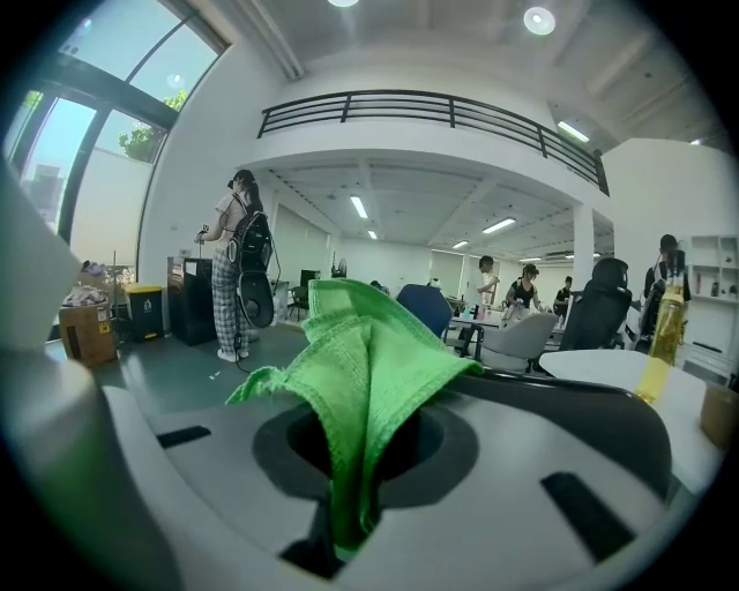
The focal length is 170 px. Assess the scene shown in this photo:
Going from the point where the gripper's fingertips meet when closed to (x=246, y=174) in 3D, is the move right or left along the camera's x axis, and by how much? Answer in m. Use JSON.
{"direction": "left", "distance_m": 0.969}

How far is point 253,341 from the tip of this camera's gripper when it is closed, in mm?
2108

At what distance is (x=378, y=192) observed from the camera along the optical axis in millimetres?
3185

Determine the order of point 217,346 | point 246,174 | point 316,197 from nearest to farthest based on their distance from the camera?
point 246,174, point 217,346, point 316,197

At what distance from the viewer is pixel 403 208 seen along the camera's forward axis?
3.802 meters

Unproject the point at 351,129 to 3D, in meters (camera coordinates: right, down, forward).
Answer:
(-0.210, -1.977, 1.660)

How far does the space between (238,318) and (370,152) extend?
2.213 m

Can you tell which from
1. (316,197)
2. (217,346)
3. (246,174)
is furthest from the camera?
(316,197)

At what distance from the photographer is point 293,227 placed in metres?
4.075

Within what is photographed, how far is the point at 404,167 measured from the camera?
2.252 m

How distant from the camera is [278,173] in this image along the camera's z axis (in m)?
2.643

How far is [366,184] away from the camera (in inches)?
110.74

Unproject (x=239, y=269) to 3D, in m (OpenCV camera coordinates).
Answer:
(-0.921, -0.157, 1.068)

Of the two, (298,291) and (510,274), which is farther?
(510,274)

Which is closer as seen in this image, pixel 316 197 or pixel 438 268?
pixel 316 197

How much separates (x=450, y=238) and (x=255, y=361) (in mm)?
5400

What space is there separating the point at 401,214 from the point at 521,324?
13.439ft

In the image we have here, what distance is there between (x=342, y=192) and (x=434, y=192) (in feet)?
6.105

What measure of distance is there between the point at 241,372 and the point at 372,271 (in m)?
4.655

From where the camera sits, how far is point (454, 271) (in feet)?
16.492

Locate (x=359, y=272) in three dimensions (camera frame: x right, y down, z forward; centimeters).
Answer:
(-29.4, -59.7, 554.8)

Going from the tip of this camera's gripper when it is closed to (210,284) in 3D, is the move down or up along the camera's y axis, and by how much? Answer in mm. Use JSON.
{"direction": "up", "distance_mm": 121}

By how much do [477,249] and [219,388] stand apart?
6.211 m

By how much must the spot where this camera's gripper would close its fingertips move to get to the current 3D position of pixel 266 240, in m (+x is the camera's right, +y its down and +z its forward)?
(-0.791, -0.449, 1.102)

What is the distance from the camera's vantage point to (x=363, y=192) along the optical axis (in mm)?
3253

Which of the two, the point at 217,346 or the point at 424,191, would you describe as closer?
the point at 217,346

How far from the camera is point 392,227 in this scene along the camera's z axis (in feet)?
15.940
